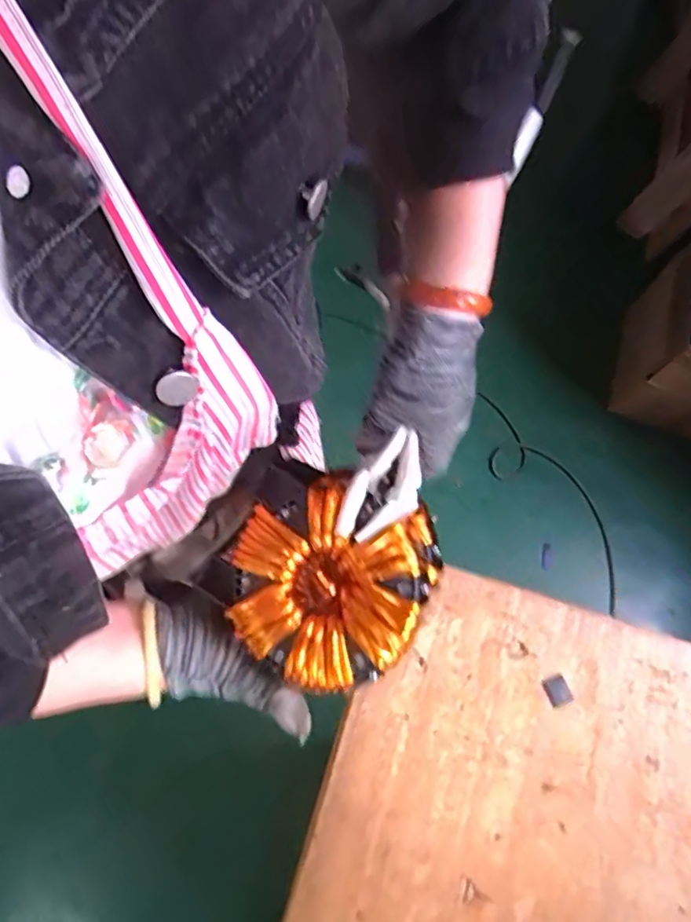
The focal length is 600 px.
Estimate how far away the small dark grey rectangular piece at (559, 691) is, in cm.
63.7
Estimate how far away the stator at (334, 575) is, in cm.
41.6
